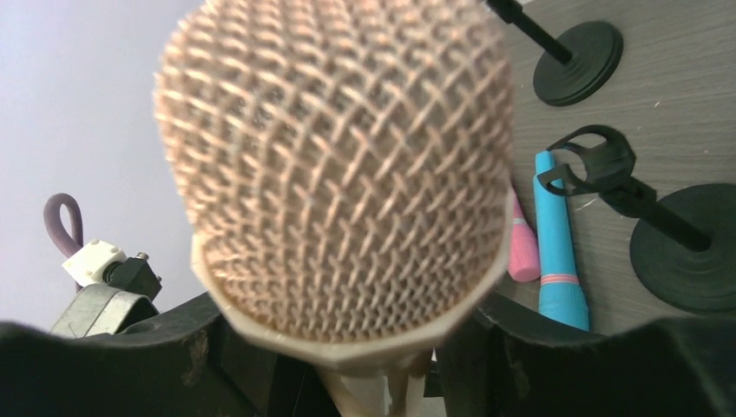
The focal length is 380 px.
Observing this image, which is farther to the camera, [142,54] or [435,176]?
[142,54]

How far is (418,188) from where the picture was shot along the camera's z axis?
0.060 m

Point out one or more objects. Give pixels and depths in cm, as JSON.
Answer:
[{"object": "blue microphone", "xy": [555, 244], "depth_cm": 40.1}]

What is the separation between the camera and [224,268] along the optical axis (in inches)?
2.64

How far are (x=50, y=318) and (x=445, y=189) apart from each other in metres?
0.797

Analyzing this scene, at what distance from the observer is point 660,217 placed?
0.869 ft

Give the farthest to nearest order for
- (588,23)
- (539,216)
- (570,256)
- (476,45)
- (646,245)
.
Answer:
(588,23), (539,216), (570,256), (646,245), (476,45)

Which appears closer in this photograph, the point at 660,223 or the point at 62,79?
the point at 660,223

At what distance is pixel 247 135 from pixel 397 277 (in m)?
0.034

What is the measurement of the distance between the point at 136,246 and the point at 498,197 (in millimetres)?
741

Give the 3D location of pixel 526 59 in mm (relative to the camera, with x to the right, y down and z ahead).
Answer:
(250, -236, 571)

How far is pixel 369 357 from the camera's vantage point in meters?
0.076

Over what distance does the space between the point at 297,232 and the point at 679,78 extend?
0.480 m

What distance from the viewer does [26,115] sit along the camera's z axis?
57.8cm

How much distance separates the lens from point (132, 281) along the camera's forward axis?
151 mm

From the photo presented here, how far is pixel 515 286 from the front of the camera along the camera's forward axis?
464mm

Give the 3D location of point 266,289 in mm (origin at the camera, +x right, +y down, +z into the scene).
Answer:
(-17, 13, 66)

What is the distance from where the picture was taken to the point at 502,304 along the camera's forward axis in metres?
0.090
